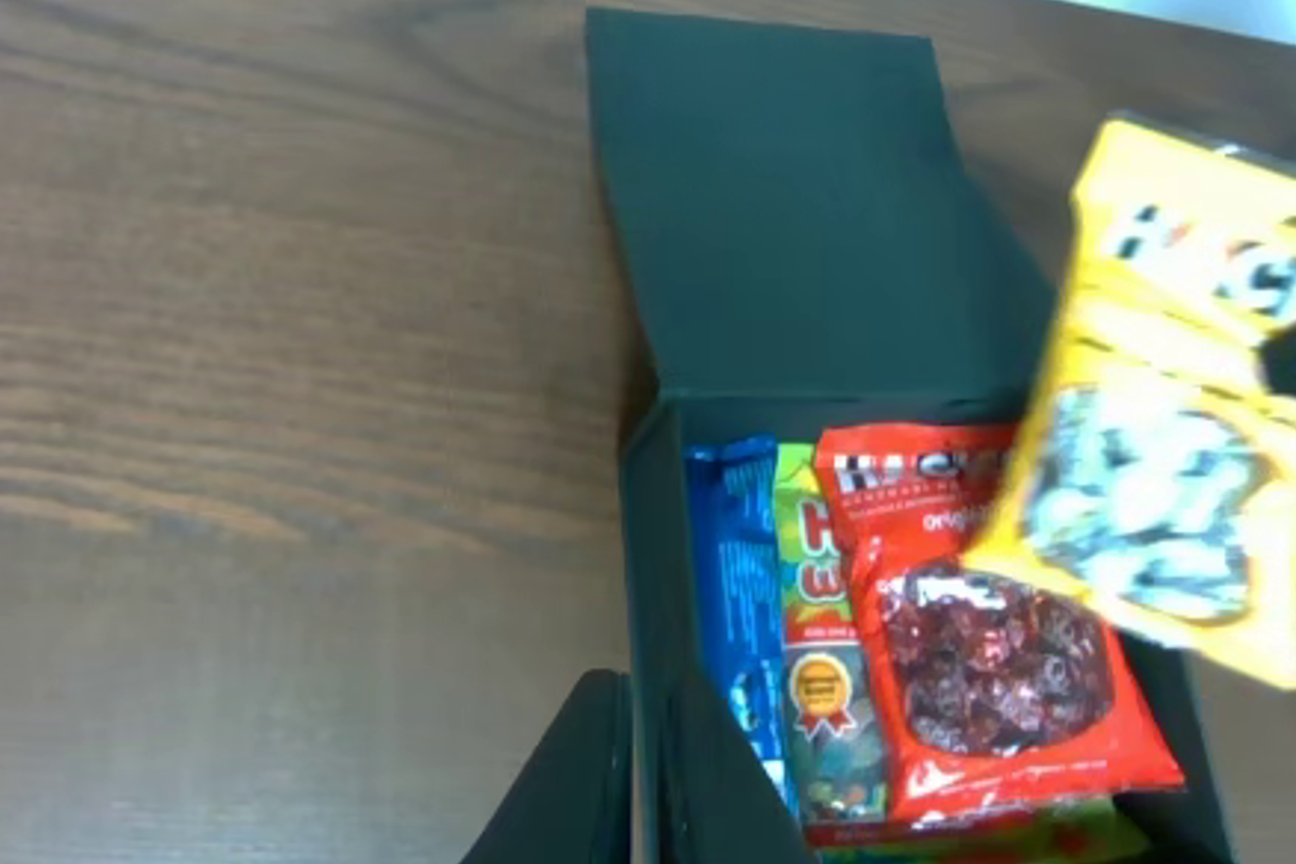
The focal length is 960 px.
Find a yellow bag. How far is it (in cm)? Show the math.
Location: (1170, 468)
Edges: (1123, 624), (1283, 172)
Size in the image = √((1283 − 1123)² + (624 − 172)²) = 479 px
Actual size ≈ 14.6 cm
Depth = focal length × actual size ÷ size in the image = 960 × 14.6 ÷ 479 = 29.3 cm
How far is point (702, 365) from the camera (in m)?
0.363
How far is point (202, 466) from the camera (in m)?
0.380
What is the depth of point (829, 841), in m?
0.348
